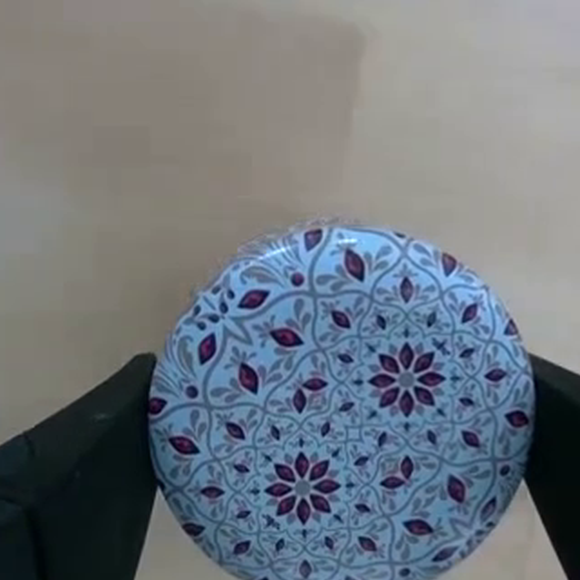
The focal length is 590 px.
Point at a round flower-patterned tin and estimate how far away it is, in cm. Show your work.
Location: (339, 430)
Edges: (149, 415), (533, 415)
Size in pixels = 533 - 149 = 384 px
Real size ≈ 6.0 cm
Depth = focal length · real size / size in pixels = 590 · 6.0 / 384 = 9.2 cm
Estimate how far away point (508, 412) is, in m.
0.091
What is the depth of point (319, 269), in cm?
8.6
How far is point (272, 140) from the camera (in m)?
0.114
